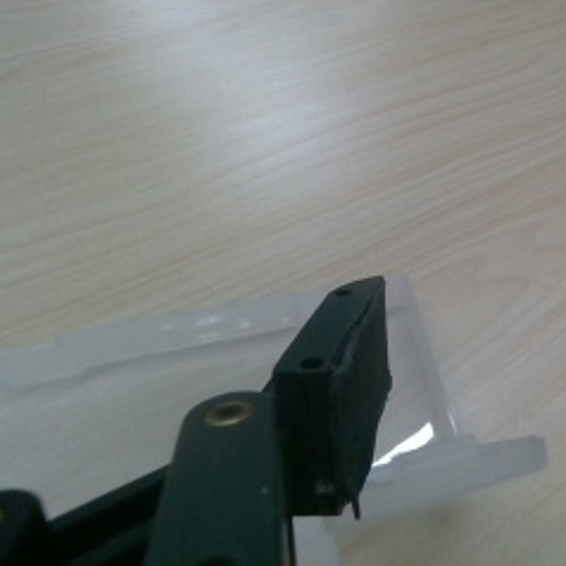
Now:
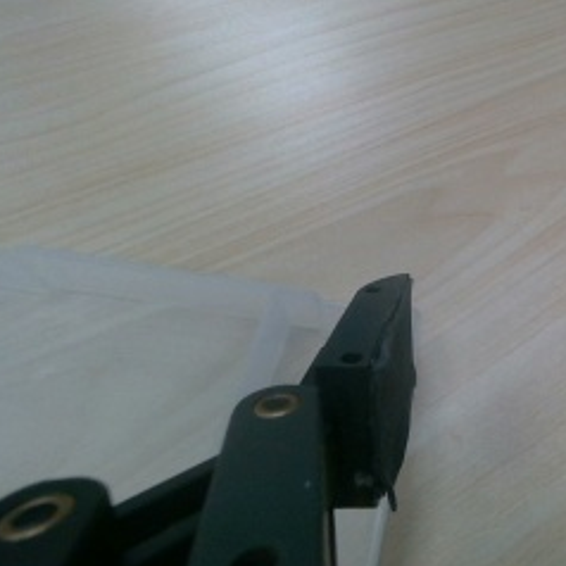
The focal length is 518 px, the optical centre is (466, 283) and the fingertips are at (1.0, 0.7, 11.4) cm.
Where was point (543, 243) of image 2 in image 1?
out of view
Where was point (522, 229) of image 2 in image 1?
[554, 291]
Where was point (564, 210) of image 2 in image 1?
out of view
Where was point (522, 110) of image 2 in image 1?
[544, 186]
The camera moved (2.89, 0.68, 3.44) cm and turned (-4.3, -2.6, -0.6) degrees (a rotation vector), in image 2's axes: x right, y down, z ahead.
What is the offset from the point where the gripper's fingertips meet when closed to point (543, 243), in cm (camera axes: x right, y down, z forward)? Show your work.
Match in image 1: out of view, so can't triangulate
Estimated depth ≈ 19.3 cm
Right of the camera = (x - centre x) × depth / focal length = (543 - 466) × 19.3 / 518 = 2.9 cm
Down from the camera = (y - centre y) × depth / focal length = (243 - 283) × 19.3 / 518 = -1.5 cm
Offset = (right, down, depth) - fingertips = (2.9, -1.5, 19.3) - (1.0, 0.7, 11.4) = (1.9, -2.2, 7.9) cm
Would the fingertips close on that exact spot? no
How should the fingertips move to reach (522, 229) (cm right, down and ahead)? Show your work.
Match in image 1: (554, 291)
Lens distortion: small
Corrected for the turn = (554, 291) rotated by (4.3, 2.6, 0.6) degrees = (579, 253)
Parallax in x = 579 - 522 = 57 px
Pixels from centre = 579 - 466 = 113 px
Depth = (focal length × move right - pixels from centre × move ahead) / parallax = (518 × 2.89 - 113 × 3.44) / 57 = (1497.02 - 388.72) / 57 = 1108.3 / 57 = 19.4 cm
Right of the camera = (x - centre x) × depth / focal length = (522 - 466) × 19.4 / 518 = 2.1 cm
Down from the camera = (y - centre y) × depth / focal length = (229 - 283) × 19.4 / 518 = -2.0 cm
Offset = (right, down, depth) - fingertips = (2.1, -2.0, 19.4) - (1.0, 0.7, 11.4) = (1.1, -2.7, 8.0) cm
Would the fingertips close on that exact spot? no
